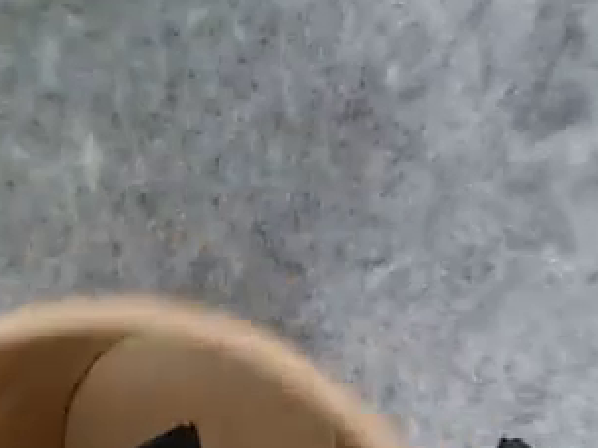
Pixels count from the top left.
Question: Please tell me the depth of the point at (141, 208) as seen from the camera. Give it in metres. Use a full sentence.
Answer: In camera coordinates, the point at (141, 208) has a depth of 0.172 metres.

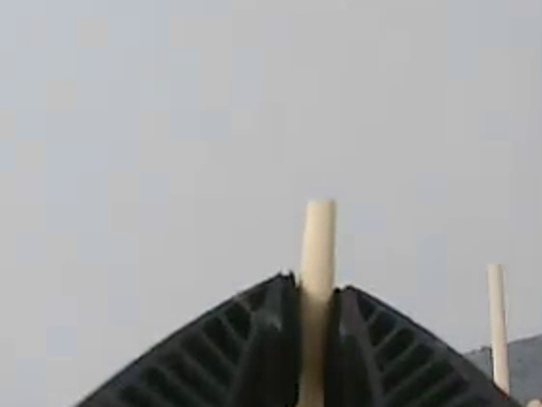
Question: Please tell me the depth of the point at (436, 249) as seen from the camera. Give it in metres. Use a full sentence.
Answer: In camera coordinates, the point at (436, 249) has a depth of 0.592 metres.

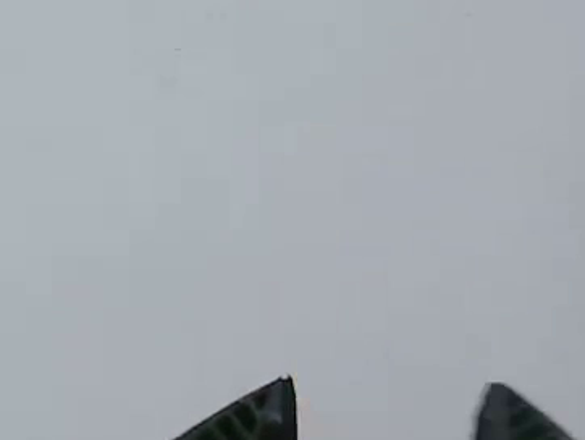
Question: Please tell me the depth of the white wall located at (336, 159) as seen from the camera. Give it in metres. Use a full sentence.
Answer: In camera coordinates, the white wall located at (336, 159) has a depth of 0.376 metres.

